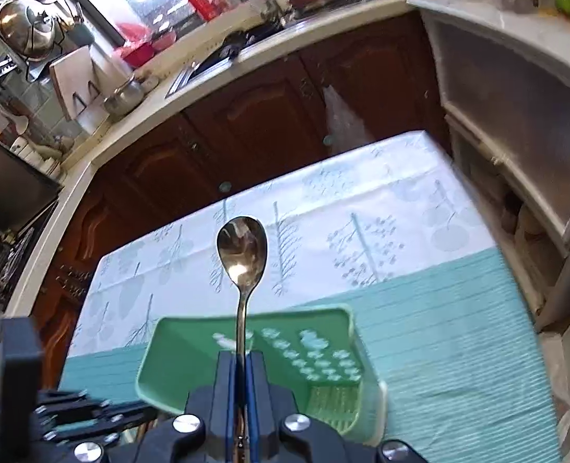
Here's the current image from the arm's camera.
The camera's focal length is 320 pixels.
The kitchen counter at column 342, row 22 — depth? Tell me briefly. Maybe 68.1 cm.
What's the distance from my viewpoint to the surface at column 403, row 121? Tell me briefly. 88.7 cm from the camera.
How far away does the table at column 473, row 335 sit from the point where this was shot? Tell me briefly. That's 22.4 cm.
What distance is the surface at column 304, row 242 from the camera at? Tell me briefly. I'd say 37.4 cm.
Am I right that the surface at column 203, row 366 is closer to the camera than the surface at column 109, row 220, or not? Yep.
Checking: how far is the surface at column 477, row 265 from my camera right now? Tell me briefly. About 26.2 cm from the camera.
Does the green holder at column 290, row 335 appear closer to the camera than the surface at column 270, row 256 in this picture? Yep.
